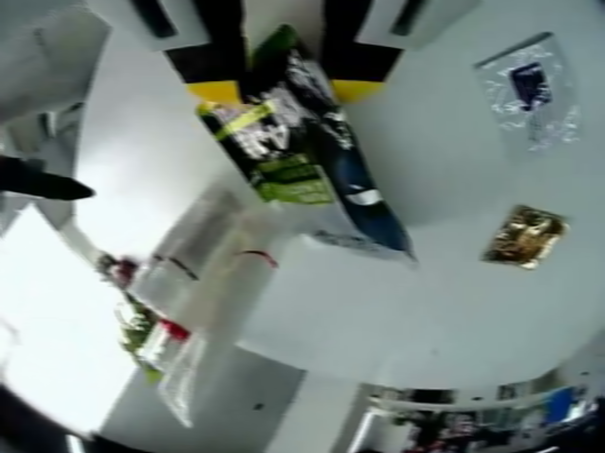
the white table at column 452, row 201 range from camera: 0.137 m
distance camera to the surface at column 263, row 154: 0.155 m
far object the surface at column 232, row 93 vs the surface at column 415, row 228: the surface at column 415, row 228
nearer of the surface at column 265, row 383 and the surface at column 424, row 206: the surface at column 424, row 206
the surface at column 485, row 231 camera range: 0.142 m
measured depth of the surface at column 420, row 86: 0.095 m
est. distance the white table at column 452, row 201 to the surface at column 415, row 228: 0.036 m
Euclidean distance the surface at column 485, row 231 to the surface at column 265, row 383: 3.265 m
